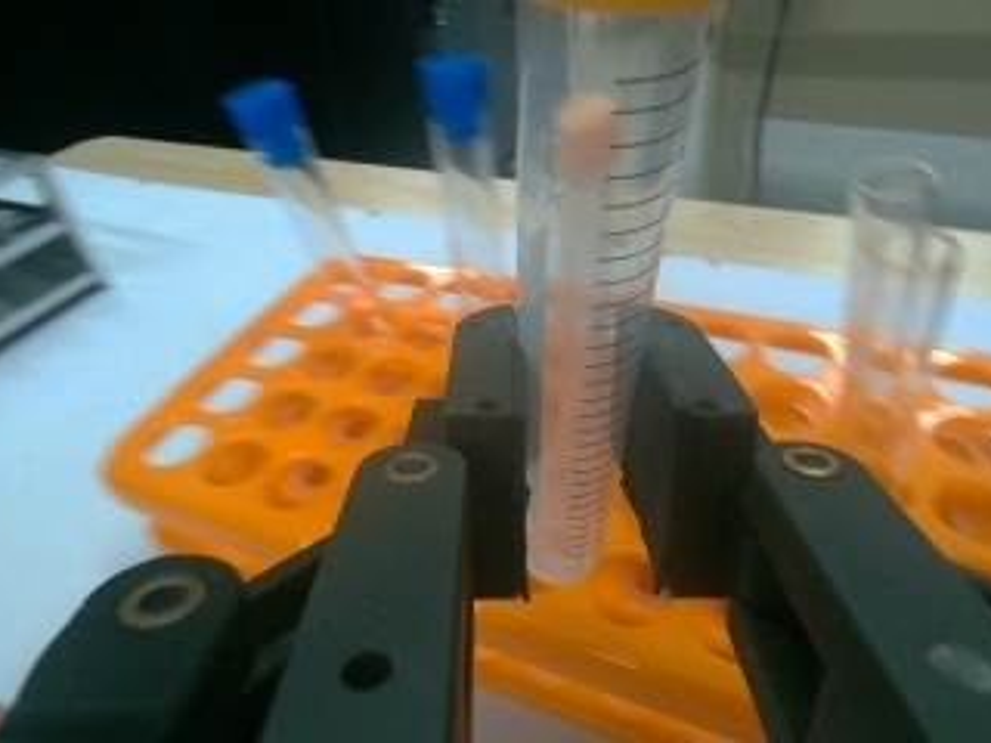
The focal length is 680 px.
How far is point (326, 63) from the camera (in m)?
1.381
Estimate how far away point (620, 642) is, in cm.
13.5
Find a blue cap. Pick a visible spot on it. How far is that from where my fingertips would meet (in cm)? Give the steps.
Where the fingertips would meet: pixel (575, 410), depth ≈ 11.2 cm
Blue cap: pixel (264, 112), depth ≈ 17.8 cm
Ahead = object depth - fingertip depth = 17.8 - 11.2 = 6.6 cm
Right of the fingertips ≈ -7.7 cm
Down from the fingertips ≈ -7.5 cm
Total distance = √(ahead² + right² + down²) = √(6.6² + (-7.7)² + (-7.5)²) = 12.6 cm
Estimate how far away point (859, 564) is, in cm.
5.6
